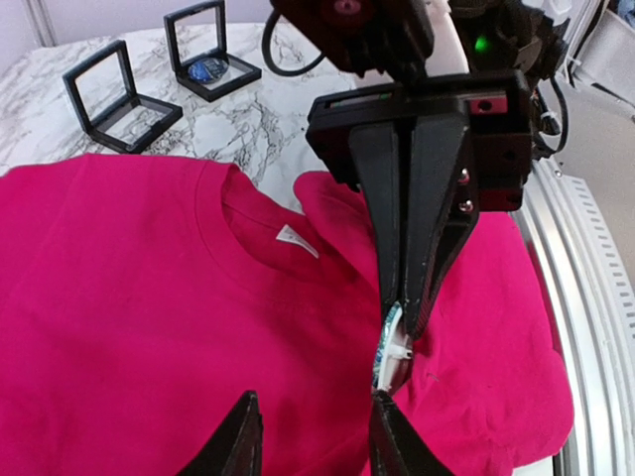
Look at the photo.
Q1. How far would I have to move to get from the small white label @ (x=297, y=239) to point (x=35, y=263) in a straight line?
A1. About 19.7 cm

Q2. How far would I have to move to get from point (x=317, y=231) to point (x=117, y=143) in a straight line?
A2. About 19.7 cm

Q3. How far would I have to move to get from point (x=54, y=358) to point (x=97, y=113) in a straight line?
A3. About 25.6 cm

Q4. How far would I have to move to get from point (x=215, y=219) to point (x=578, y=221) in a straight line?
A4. About 34.3 cm

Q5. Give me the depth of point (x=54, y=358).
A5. About 15.7 cm

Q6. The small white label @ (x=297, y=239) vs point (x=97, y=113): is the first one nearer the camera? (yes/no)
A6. Yes

